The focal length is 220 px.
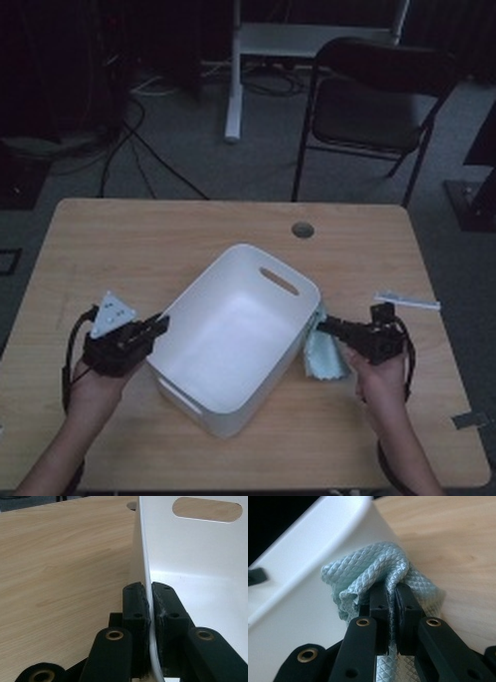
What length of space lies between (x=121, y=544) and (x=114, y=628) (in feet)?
1.007

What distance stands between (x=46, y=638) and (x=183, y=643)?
0.626ft

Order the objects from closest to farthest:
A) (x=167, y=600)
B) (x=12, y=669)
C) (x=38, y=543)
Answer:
(x=167, y=600) < (x=12, y=669) < (x=38, y=543)

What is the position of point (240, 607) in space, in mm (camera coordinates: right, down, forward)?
(149, 24, 274)

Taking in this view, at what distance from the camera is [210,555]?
29.0 centimetres

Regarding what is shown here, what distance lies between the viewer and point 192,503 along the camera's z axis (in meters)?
0.520

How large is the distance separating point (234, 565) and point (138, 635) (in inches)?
10.37

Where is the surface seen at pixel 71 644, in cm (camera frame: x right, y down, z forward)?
(-5.6, 6.0, 23.0)

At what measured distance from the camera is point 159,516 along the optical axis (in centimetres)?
25.9

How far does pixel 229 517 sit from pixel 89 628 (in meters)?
0.417

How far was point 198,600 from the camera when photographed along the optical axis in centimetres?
28.0

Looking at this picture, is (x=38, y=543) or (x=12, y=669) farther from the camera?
(x=38, y=543)

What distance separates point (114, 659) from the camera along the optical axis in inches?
2.43

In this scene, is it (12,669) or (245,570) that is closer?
(12,669)

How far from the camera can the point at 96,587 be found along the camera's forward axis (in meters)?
0.292

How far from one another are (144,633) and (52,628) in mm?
187

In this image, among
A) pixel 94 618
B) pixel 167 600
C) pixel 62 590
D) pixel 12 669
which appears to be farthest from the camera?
pixel 62 590

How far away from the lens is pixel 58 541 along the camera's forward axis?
35.9cm

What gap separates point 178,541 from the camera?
0.919 feet

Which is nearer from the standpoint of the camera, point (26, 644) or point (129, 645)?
point (129, 645)

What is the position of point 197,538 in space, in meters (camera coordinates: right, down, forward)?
(0.094, -0.065, 0.277)

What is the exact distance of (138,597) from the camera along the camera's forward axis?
0.092 metres
